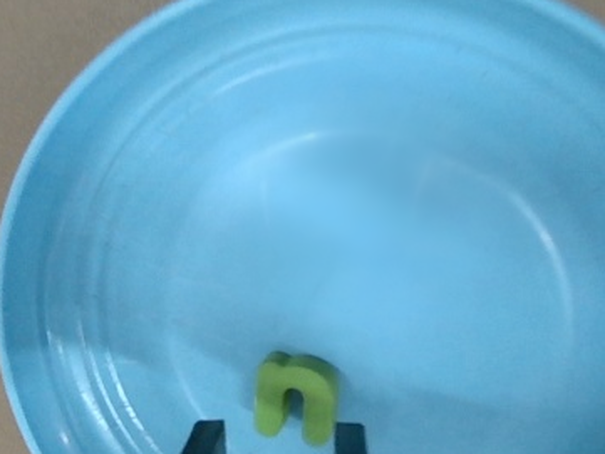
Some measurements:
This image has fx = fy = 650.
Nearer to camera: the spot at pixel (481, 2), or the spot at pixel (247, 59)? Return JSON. {"value": "spot at pixel (481, 2)"}
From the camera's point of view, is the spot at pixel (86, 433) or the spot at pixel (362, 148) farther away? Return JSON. {"value": "spot at pixel (86, 433)"}
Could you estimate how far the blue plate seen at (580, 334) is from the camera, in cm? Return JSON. {"value_cm": 17.2}
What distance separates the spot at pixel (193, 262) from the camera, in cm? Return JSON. {"value_cm": 18.8}
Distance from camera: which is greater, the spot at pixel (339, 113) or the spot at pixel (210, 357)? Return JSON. {"value": "spot at pixel (210, 357)"}
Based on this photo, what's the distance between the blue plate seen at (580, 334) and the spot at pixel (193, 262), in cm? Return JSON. {"value_cm": 10.9}
